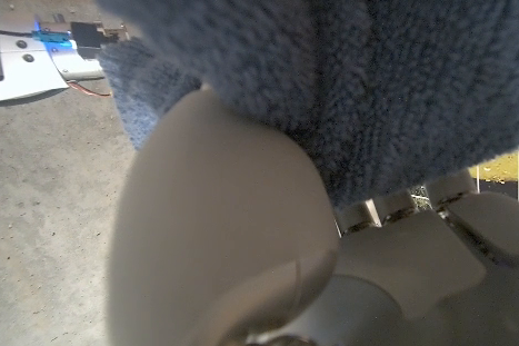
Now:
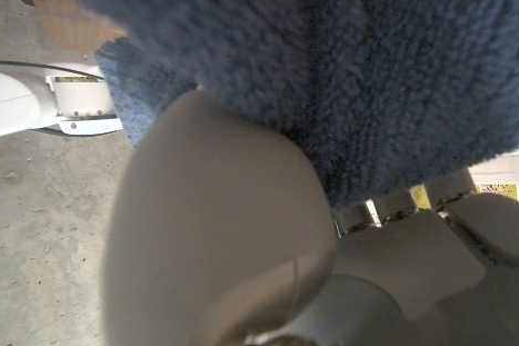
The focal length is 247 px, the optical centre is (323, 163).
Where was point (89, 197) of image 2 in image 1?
[48, 170]
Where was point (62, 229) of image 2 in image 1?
[23, 204]
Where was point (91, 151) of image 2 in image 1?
[41, 120]
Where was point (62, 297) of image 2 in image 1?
[37, 271]
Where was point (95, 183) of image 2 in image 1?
[51, 154]
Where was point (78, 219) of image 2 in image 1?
[39, 193]
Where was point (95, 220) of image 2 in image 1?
[59, 194]
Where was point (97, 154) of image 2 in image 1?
[49, 122]
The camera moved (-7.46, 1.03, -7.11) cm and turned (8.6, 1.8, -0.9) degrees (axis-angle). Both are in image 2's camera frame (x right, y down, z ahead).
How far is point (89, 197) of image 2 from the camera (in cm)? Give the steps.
Same point in image 1: (48, 170)
Lens distortion: small
With the camera's turn undone = (48, 170) rotated by (-8.6, -1.8, 0.9) degrees = (25, 204)
Parallax in x = 25 − 89 = -64 px
Pixels from centre = 25 − 323 = -298 px
Depth = (focal length × move right − pixels from centre × move ahead) ÷ parallax = (247 × (-7.46) − (-298) × (-7.11)) ÷ (-64) = (-1842.62 − 2118.78) ÷ (-64) = -3961.4 ÷ (-64) = 61.9 cm
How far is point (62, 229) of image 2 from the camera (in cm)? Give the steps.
Same point in image 1: (23, 204)
Lens distortion: small, but non-square pixels can throw off triangulation
Estimated depth ≈ 59.1 cm
